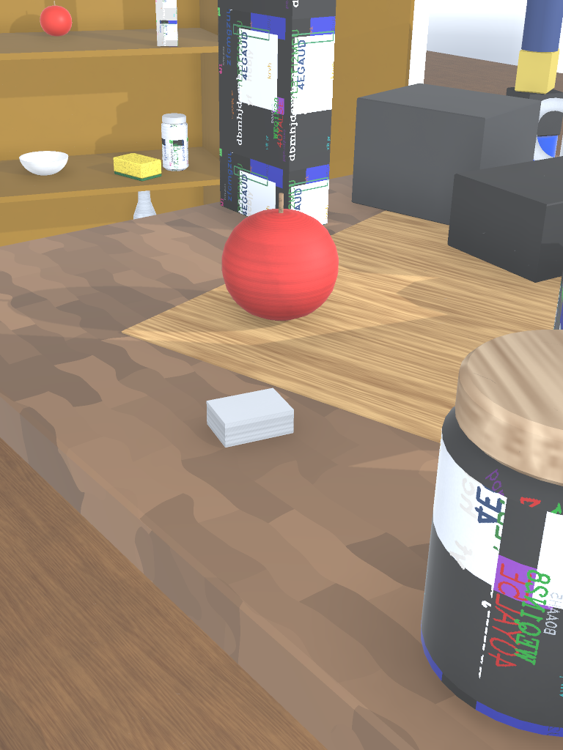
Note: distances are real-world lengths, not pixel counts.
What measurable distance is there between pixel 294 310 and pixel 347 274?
0.320 ft

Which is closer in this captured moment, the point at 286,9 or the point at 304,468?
the point at 304,468

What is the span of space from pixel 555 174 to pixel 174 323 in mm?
276

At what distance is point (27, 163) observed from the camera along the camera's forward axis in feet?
7.06

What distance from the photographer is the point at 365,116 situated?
687 mm

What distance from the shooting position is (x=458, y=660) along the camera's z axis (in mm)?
264

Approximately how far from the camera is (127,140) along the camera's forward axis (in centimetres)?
239.0

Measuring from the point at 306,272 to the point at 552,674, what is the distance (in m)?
0.28

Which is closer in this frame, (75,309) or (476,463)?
(476,463)

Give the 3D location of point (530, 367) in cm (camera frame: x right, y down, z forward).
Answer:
(6.6, -0.2, 25.3)

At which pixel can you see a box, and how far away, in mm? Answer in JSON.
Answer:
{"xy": [435, 144], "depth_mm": 659}

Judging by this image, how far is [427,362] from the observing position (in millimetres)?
475

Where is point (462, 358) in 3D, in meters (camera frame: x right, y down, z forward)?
(0.091, -0.008, 0.479)

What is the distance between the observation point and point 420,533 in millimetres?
348

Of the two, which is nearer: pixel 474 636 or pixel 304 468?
pixel 474 636

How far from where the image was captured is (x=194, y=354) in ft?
1.57

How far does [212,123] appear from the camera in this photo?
2.35 metres

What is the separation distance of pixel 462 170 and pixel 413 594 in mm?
406
